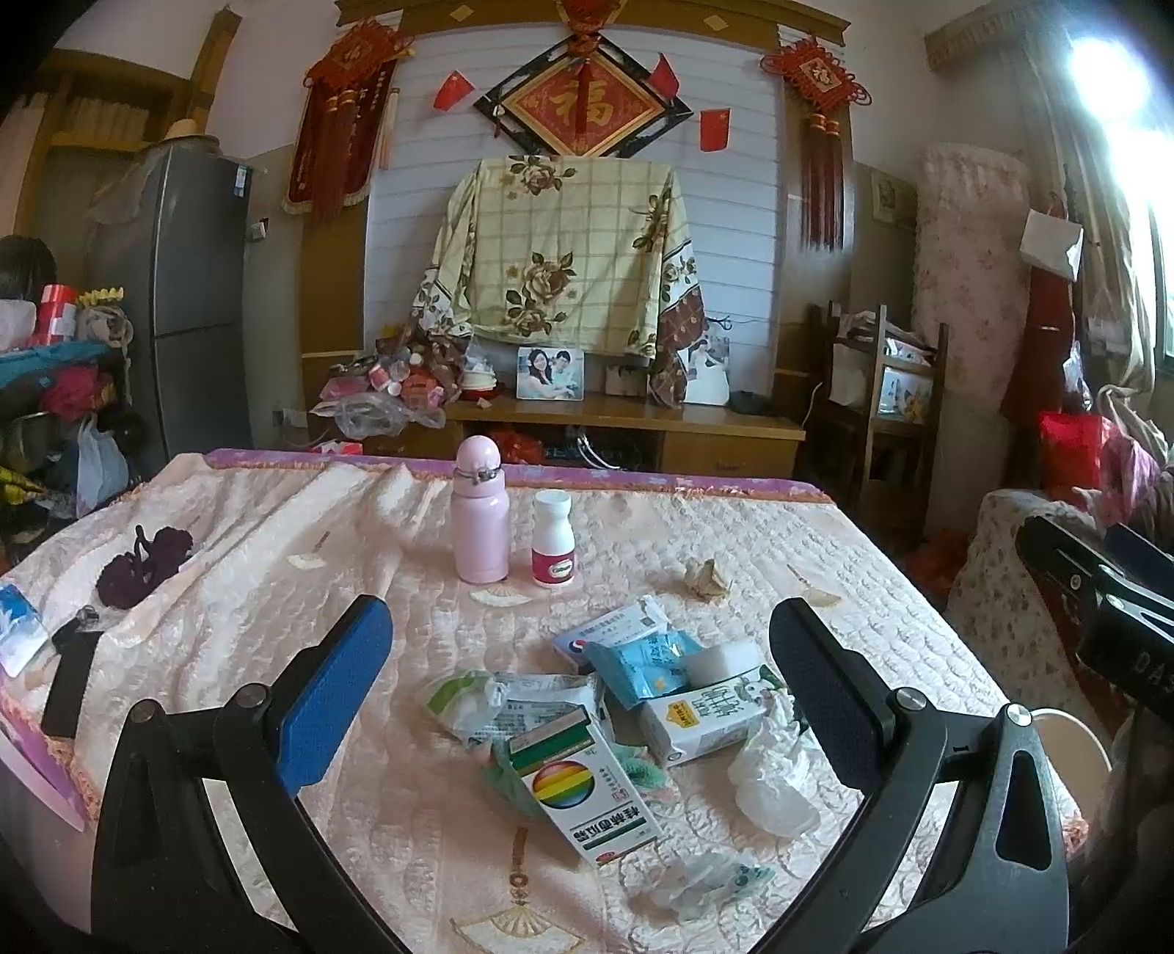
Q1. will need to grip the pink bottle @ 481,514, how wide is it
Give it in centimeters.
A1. 6.7 centimeters

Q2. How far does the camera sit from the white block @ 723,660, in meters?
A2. 0.325 meters

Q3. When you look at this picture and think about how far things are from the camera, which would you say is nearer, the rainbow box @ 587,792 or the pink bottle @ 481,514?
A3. the rainbow box

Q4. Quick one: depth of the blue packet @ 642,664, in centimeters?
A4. 34.8 centimeters

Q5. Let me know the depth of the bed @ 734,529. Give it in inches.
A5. 26.6 inches

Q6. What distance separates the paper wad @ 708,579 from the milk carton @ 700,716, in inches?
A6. 8.4 inches

